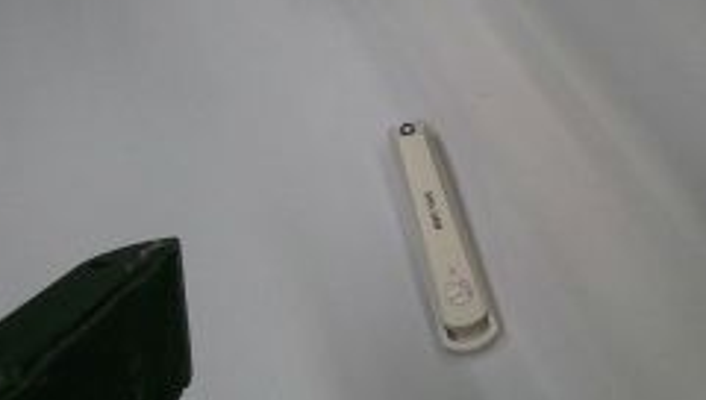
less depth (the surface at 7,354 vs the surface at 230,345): the surface at 7,354
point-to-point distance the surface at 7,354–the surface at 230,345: 12.2 centimetres
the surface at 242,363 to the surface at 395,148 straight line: 7.6 centimetres
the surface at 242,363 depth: 18.2 centimetres
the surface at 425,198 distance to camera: 18.2 centimetres
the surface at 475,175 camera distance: 19.5 centimetres
